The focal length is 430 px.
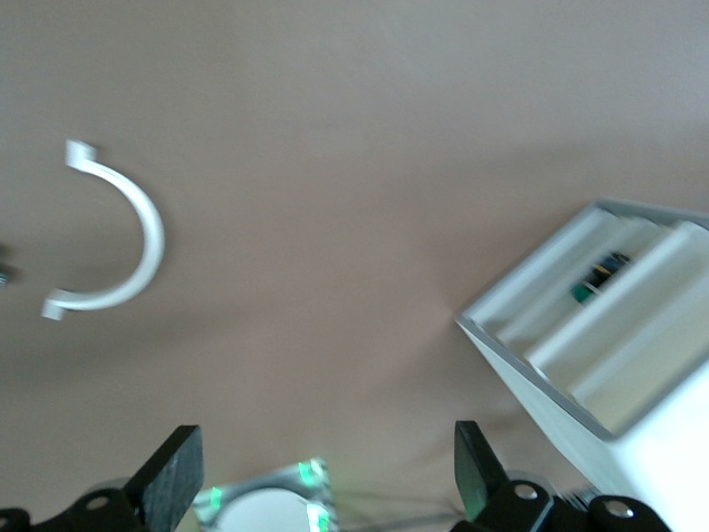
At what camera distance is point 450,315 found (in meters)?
0.63

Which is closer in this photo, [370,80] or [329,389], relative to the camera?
[370,80]

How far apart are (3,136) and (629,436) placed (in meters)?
0.65

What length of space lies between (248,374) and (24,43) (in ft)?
1.40

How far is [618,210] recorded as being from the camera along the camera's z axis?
1.941ft

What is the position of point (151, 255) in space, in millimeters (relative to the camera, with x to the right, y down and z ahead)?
(-233, -17, 481)

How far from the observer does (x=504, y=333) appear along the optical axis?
55.1 cm

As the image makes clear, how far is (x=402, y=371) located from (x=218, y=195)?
0.36m

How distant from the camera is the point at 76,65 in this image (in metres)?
0.42

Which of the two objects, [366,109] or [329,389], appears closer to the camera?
[366,109]

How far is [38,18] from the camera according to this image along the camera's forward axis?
1.311ft

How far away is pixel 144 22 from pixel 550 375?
22.01 inches

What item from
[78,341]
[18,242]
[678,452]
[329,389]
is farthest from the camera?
[329,389]

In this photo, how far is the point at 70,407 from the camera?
0.52 meters

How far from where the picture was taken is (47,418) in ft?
1.71

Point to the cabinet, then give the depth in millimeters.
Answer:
(654,443), 372 millimeters

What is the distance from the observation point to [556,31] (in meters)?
0.54

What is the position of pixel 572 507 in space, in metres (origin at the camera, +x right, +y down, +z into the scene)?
(0.053, 0.059, 0.106)
